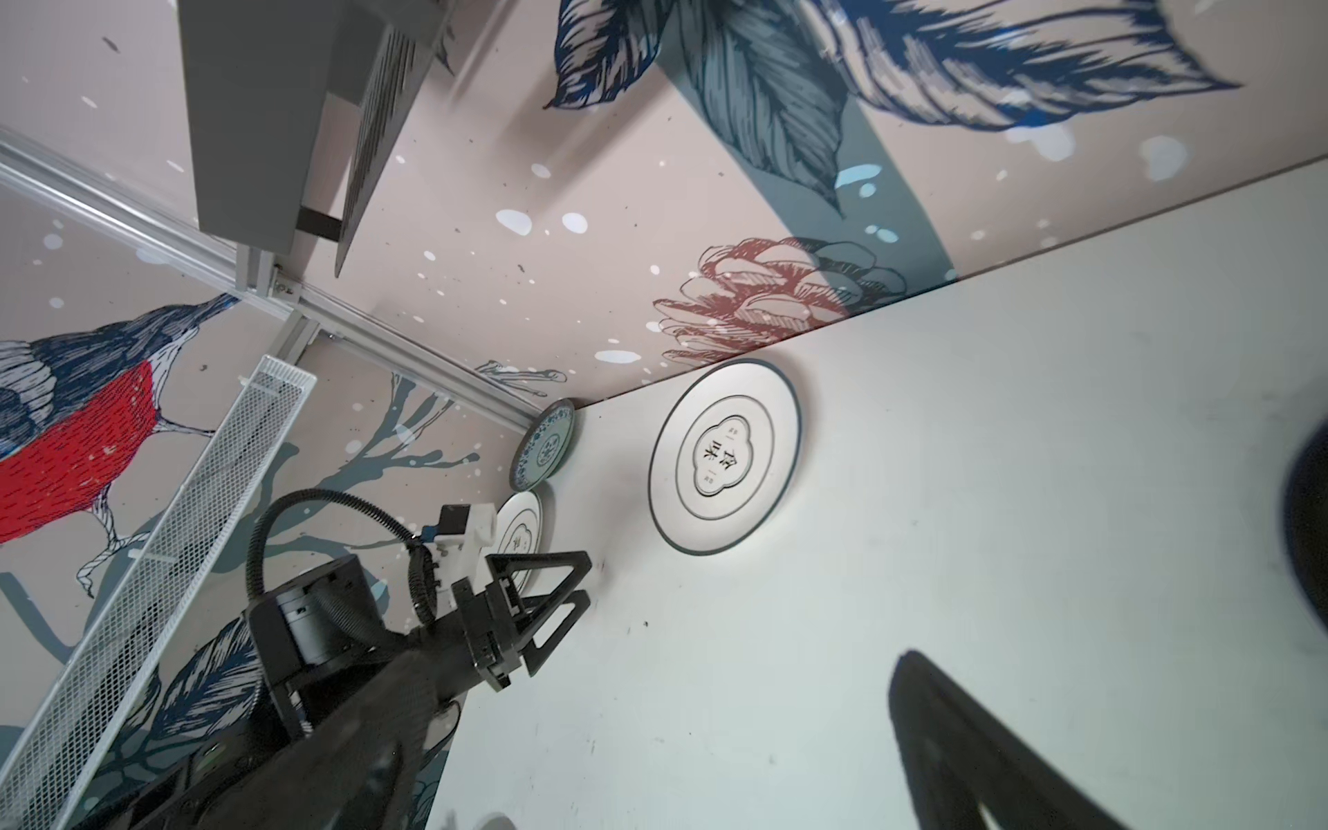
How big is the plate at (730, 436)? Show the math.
Physical size ≈ 18.6 cm
Opposite edges: (678, 549), (770, 365)
Size in the image = √((770 − 678)² + (549 − 365)²) = 206 px
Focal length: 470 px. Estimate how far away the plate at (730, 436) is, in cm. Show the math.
Distance = focal length × physical size / size in the image = 470 × 18.6 / 206 = 42.4 cm
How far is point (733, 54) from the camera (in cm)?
27.5
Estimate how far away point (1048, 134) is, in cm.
26.9
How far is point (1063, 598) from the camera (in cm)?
23.3
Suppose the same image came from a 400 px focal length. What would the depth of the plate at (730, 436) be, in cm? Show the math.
Distance = focal length × physical size / size in the image = 400 × 18.6 / 206 = 36.1 cm
